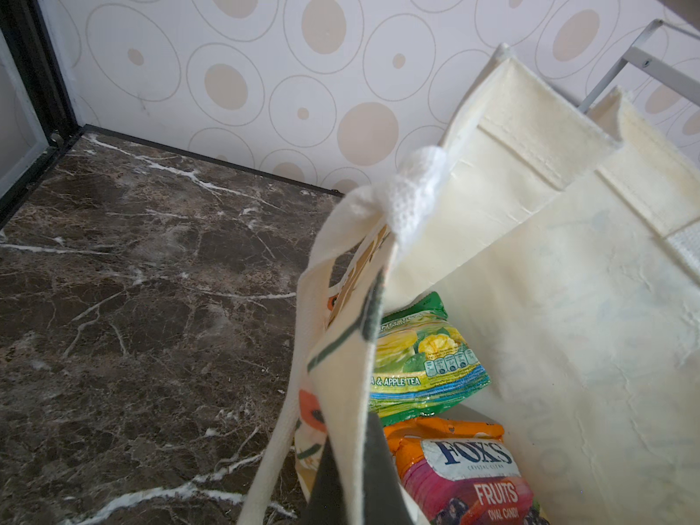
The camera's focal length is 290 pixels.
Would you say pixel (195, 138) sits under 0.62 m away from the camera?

yes

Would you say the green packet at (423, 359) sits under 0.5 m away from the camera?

yes

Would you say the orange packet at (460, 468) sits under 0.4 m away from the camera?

yes

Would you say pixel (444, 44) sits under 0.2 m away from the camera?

no

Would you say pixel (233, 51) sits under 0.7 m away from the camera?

yes

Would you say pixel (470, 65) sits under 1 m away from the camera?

yes

